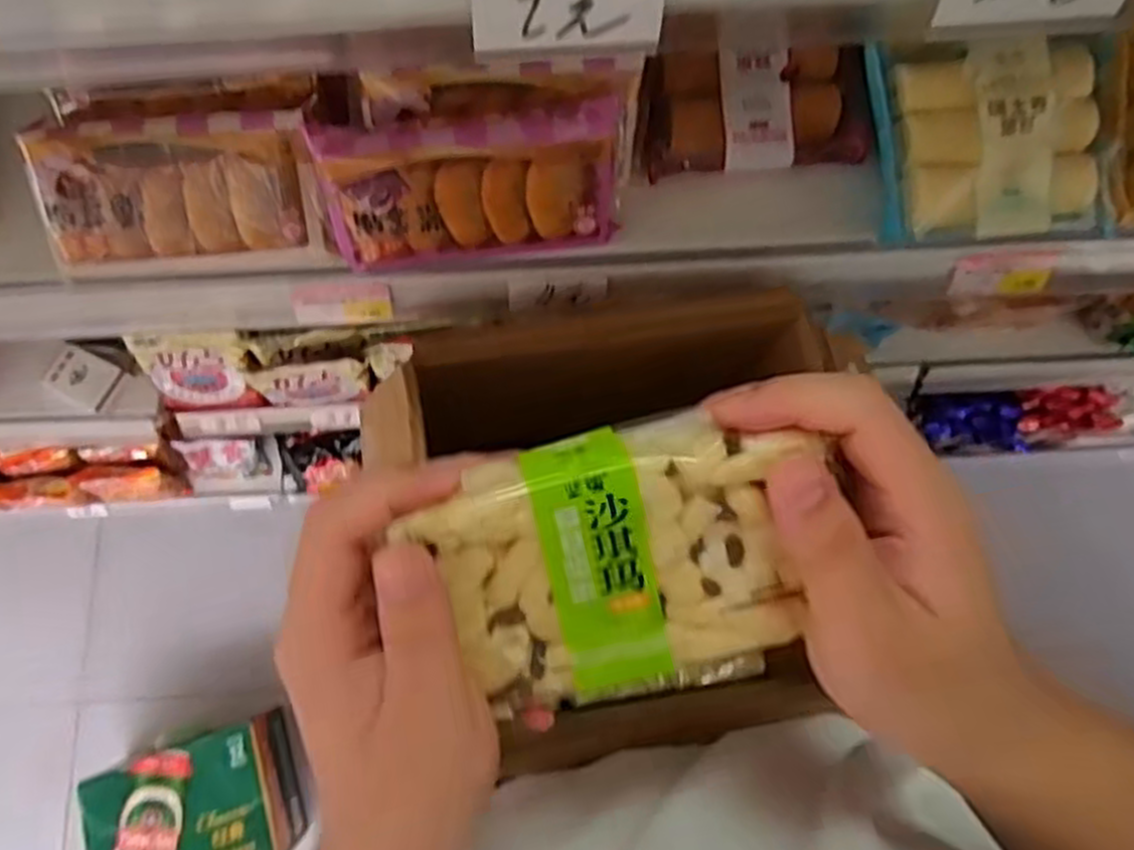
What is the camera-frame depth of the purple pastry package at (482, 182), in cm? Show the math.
Opposite edges: (320, 197), (619, 170)
True span parallel to the image plane ≈ 19.6 cm
Apparent span = √((619 − 320)² + (197 − 170)²) = 300 px
Focal length ≈ 800 px
Distance = focal length × true span / apparent span = 800 × 19.6 / 300 = 52.3 cm
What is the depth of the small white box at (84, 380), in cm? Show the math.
Opposite edges: (53, 361), (112, 397)
True span parallel to the image plane ≈ 8.1 cm
Apparent span = √((112 − 53)² + (397 − 361)²) = 69 px
Distance = focal length × true span / apparent span = 800 × 8.1 / 69 = 93.9 cm
